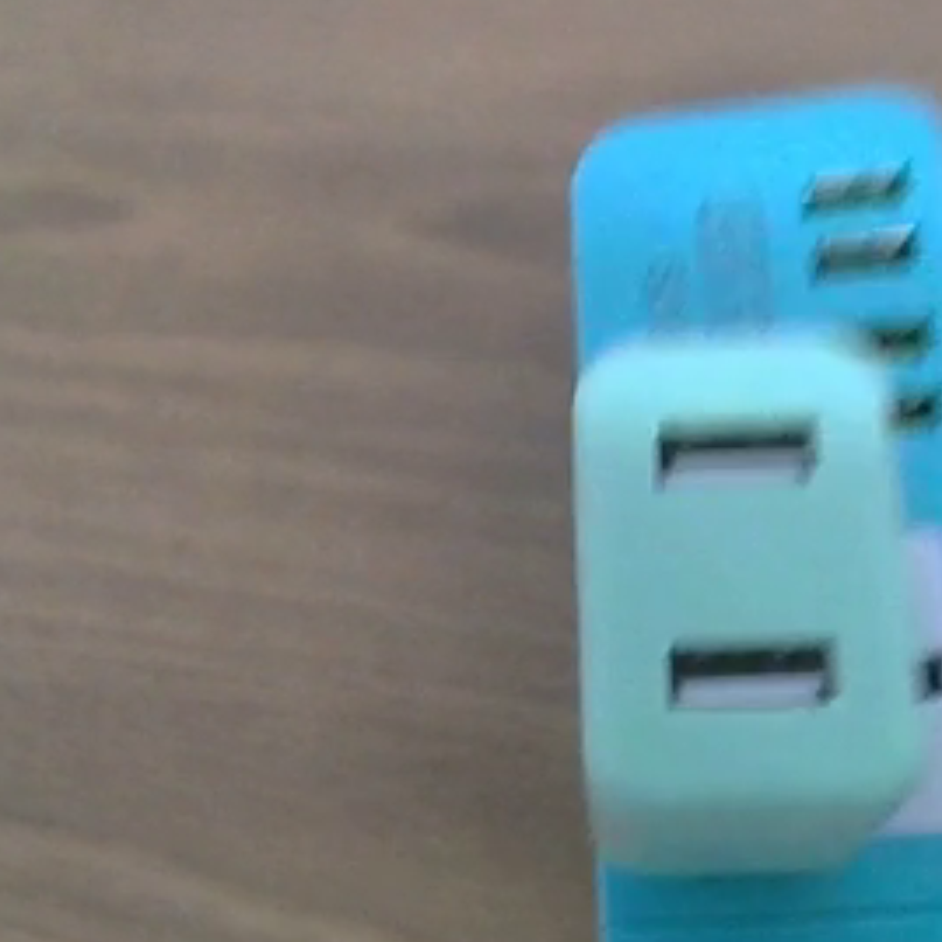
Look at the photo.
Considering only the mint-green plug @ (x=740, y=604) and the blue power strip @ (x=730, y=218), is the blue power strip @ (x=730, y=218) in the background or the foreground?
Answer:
the background
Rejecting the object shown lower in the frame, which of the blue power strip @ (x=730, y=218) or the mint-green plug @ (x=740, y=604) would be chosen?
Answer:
the blue power strip
